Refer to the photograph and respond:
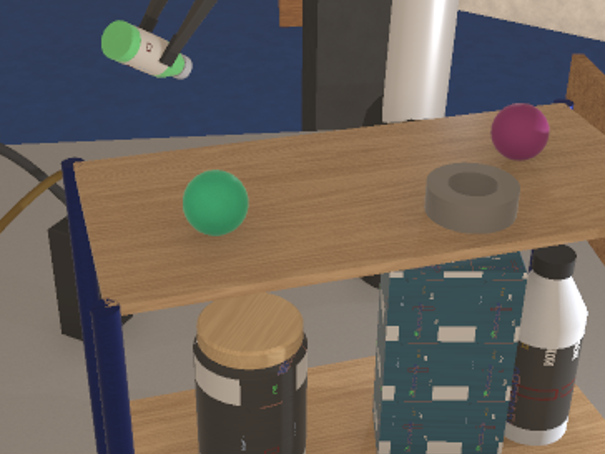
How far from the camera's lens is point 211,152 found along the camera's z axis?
0.709 m

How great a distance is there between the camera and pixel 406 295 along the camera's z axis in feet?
2.207

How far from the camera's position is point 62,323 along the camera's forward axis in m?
1.243

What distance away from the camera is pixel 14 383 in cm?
117.5

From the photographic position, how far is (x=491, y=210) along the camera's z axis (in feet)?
2.000

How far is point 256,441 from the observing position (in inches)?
27.39

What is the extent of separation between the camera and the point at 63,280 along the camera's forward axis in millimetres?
1204

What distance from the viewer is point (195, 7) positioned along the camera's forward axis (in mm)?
1145

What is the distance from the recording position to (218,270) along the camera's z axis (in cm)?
58.0
